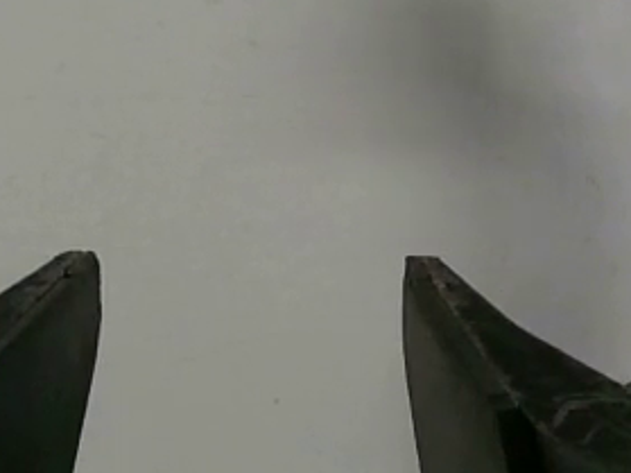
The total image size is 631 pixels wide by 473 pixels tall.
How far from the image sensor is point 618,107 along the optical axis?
542mm

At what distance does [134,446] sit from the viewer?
28.3 centimetres

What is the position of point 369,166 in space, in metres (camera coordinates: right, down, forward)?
(0.021, -0.028, 0.356)

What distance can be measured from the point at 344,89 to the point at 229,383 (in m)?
0.12

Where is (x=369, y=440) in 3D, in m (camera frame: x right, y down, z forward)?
(0.023, 0.086, 0.385)

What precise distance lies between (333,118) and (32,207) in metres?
0.13

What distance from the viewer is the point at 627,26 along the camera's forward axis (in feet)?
1.75

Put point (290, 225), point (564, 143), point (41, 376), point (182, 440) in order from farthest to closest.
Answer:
point (564, 143) → point (290, 225) → point (182, 440) → point (41, 376)

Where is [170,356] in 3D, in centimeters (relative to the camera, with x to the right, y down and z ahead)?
(-4.7, 3.8, 28.9)

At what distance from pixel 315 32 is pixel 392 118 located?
0.06m

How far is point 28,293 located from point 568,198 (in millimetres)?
426

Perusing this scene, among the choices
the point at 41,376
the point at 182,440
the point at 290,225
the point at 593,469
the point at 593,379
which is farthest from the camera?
the point at 290,225

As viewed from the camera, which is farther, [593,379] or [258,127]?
[258,127]

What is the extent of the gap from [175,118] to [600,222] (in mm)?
347

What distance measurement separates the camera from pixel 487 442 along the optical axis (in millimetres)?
87

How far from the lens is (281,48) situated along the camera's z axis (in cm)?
30.6

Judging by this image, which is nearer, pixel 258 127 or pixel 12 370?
pixel 12 370

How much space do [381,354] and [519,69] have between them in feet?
0.53

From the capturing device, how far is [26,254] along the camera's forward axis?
0.792ft

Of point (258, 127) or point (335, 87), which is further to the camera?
point (335, 87)

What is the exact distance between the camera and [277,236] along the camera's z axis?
320 millimetres

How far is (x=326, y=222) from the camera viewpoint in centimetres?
34.0

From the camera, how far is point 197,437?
1.000 ft
